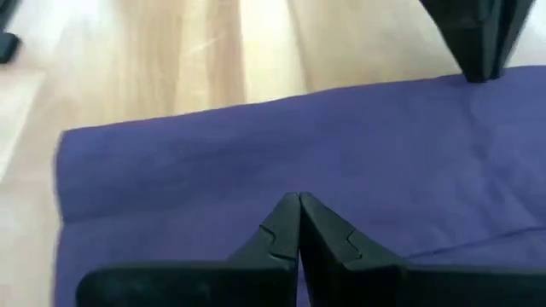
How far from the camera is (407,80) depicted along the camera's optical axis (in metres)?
0.19

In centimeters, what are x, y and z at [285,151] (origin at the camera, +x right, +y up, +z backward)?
(0.6, 0.2, -15.9)

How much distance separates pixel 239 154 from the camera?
0.512 ft

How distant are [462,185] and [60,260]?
0.702 feet

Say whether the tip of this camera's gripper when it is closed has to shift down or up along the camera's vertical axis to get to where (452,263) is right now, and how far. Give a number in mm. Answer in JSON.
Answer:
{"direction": "down", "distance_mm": 34}

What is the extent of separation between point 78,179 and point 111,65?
0.09m

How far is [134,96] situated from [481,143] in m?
0.22

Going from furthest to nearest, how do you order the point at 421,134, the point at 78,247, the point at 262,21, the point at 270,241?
1. the point at 262,21
2. the point at 421,134
3. the point at 78,247
4. the point at 270,241

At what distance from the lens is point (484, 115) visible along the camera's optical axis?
177 millimetres

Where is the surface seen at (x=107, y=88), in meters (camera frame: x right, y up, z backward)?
(-0.113, 0.045, -0.186)

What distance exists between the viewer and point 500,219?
145 millimetres

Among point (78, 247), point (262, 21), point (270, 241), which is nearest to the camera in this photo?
point (270, 241)

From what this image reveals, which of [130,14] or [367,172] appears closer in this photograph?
[367,172]

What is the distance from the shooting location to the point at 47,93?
0.602 ft

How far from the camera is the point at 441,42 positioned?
0.690ft

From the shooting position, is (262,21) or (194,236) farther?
(262,21)

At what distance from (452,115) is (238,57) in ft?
0.49

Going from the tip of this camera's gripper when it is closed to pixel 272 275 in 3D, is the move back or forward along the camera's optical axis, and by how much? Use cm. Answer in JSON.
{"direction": "back", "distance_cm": 7.4}

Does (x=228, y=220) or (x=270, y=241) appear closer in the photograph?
(x=270, y=241)

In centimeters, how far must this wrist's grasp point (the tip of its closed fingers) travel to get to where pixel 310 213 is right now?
2.5

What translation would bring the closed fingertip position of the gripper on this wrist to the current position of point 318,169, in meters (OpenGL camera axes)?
(0.015, 0.010, -0.047)

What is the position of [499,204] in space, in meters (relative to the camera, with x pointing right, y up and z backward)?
(0.123, -0.027, -0.149)

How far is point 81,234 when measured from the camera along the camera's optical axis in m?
0.14

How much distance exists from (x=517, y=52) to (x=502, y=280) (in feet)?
0.81

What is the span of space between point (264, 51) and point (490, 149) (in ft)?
0.53

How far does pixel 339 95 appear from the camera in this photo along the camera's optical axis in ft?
0.60

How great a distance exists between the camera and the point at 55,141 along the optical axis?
0.17 m
